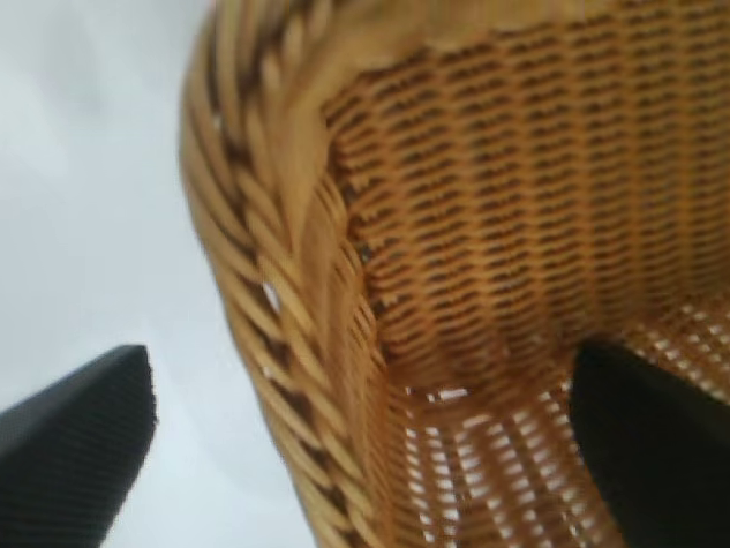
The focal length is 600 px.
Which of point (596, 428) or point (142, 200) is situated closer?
point (596, 428)

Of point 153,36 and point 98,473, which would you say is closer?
point 98,473

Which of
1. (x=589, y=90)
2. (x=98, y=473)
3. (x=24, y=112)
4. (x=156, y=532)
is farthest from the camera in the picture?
(x=156, y=532)

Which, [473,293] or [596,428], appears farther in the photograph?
[473,293]

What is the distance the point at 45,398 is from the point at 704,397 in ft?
0.341

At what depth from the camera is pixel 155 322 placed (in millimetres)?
197

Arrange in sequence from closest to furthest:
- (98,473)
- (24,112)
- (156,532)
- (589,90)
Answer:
(98,473) < (24,112) < (589,90) < (156,532)

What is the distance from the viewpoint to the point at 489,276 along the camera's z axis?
21.4cm

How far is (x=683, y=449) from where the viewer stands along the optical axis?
0.087 meters

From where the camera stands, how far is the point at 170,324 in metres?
0.198

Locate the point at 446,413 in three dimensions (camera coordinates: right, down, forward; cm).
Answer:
(3.2, 5.4, 23.1)

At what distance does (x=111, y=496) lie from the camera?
4.22 inches

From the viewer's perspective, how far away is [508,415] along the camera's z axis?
0.756 ft

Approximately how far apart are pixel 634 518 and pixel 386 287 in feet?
0.379

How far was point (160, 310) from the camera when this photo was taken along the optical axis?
19.5 cm

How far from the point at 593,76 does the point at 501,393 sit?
0.120 meters

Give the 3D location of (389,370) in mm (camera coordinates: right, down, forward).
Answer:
(9, 36, 221)

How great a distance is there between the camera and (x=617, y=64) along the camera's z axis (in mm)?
192

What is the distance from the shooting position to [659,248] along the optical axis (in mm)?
227

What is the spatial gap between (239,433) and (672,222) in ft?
0.588

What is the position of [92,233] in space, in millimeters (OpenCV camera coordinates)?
(-82, -12, 181)

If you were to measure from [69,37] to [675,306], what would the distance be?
0.233m

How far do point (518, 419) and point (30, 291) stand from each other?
17.4 cm
